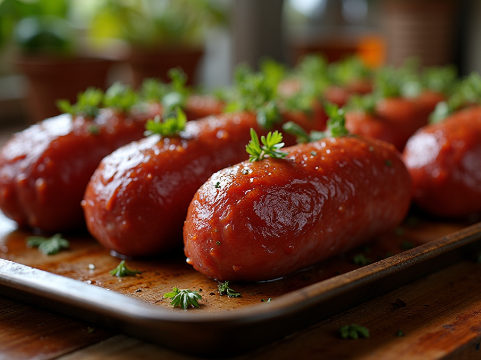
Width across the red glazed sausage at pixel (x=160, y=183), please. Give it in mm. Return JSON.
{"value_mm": 39}
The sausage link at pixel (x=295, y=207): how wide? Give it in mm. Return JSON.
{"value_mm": 43}
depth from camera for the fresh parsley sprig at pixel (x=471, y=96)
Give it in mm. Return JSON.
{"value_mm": 604}
